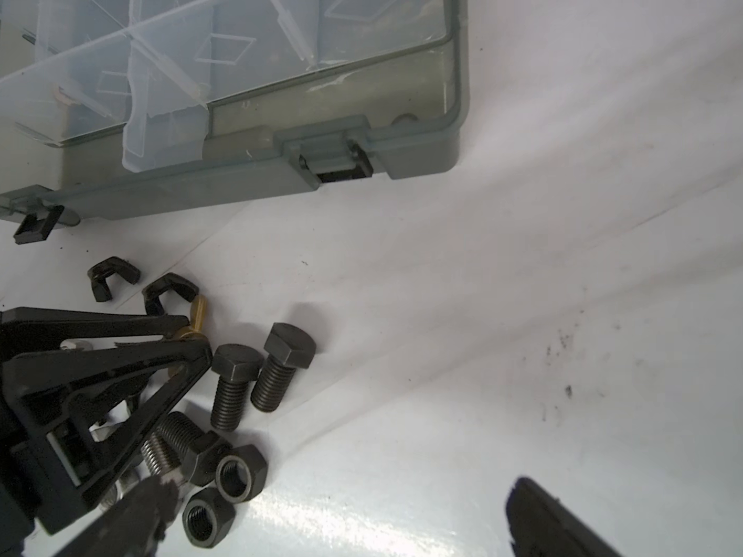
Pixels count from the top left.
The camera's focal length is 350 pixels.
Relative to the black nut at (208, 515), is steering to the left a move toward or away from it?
toward
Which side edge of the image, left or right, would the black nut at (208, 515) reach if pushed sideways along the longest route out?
right
